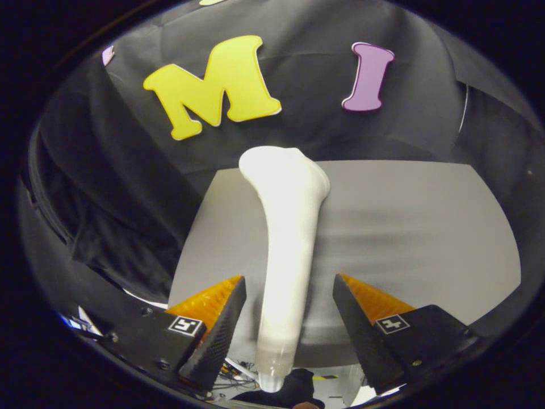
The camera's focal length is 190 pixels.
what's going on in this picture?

a smooth white object with a long handle-like body sits between two gripper fingers over a grey surface, with a couple of colourful letters on dark fabric behind it.

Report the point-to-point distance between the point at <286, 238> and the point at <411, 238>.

roughly 17.3 centimeters

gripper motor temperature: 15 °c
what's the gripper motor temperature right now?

the gripper motor is at 15 °c.

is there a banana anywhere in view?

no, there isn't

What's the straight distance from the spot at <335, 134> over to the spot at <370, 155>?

Estimated: 19.1 centimeters.

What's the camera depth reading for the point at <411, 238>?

19.3 centimeters, roughly.

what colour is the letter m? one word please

yellow

